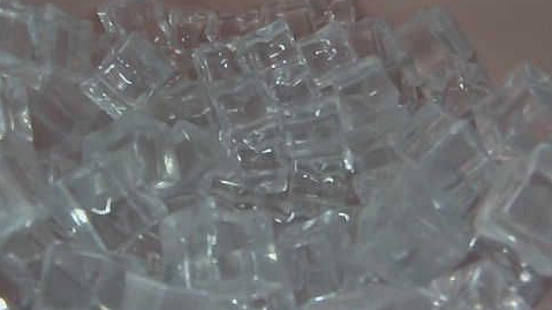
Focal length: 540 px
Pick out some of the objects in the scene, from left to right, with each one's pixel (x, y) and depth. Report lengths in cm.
clear plastic ice cube: [135, 68]; 18.6 cm
clear plastic ice cube: [329, 48]; 20.5 cm
clear plastic ice cube: [431, 38]; 20.4 cm

